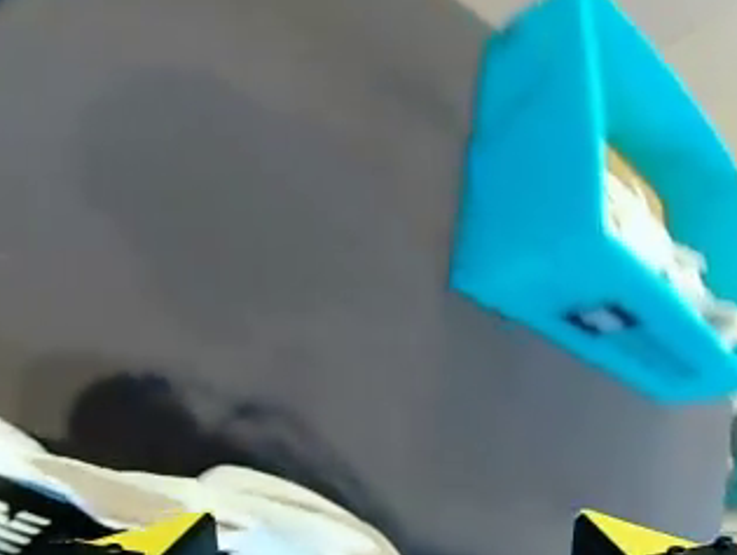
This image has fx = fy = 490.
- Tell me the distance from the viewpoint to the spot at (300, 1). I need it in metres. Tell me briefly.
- In this image, the depth of the spot at (300, 1) is roughly 0.365 m.
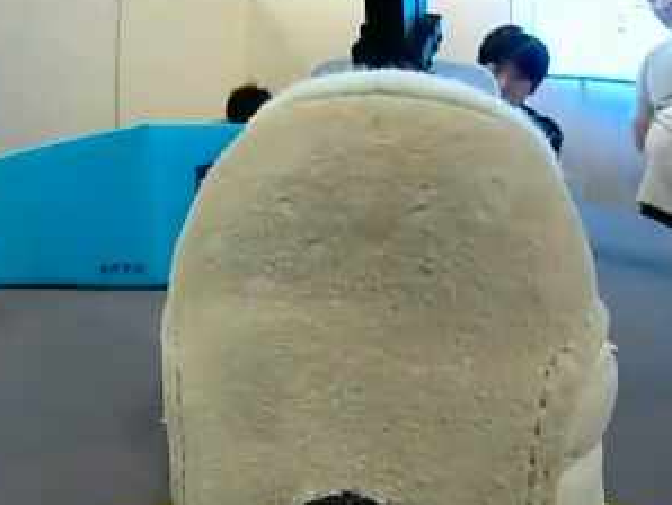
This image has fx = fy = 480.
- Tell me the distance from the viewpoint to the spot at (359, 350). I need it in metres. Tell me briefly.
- In this image, the depth of the spot at (359, 350) is roughly 0.061 m.
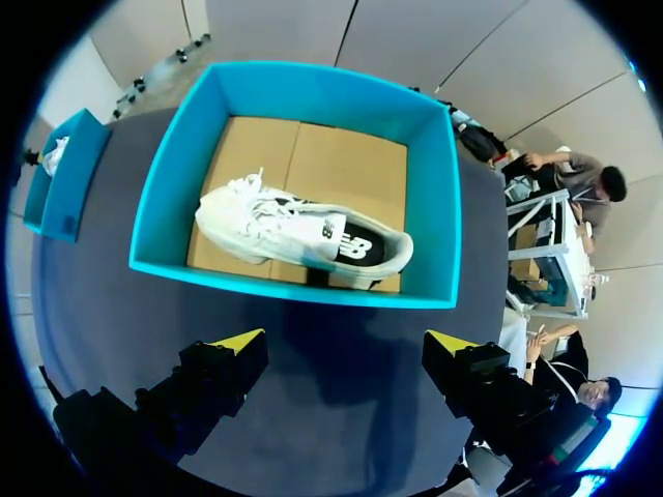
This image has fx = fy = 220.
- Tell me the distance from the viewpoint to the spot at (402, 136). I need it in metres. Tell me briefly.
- In this image, the depth of the spot at (402, 136) is roughly 0.357 m.
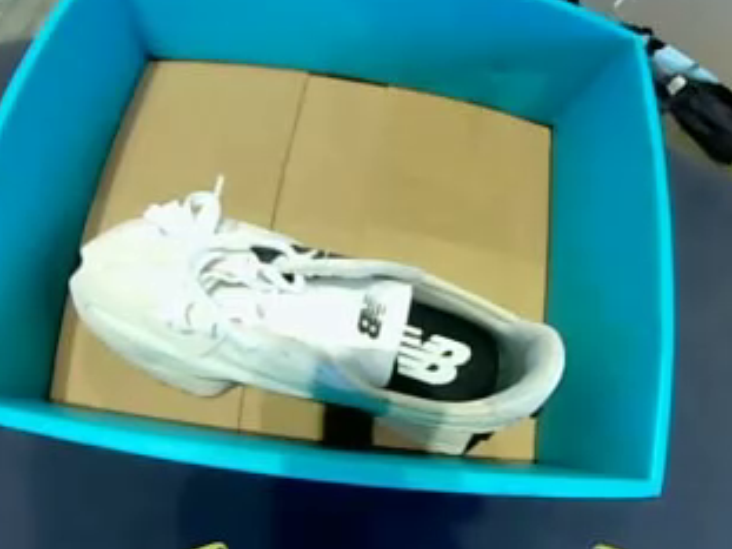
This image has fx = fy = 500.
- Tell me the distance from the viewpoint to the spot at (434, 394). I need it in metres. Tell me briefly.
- In this image, the depth of the spot at (434, 394) is roughly 0.283 m.
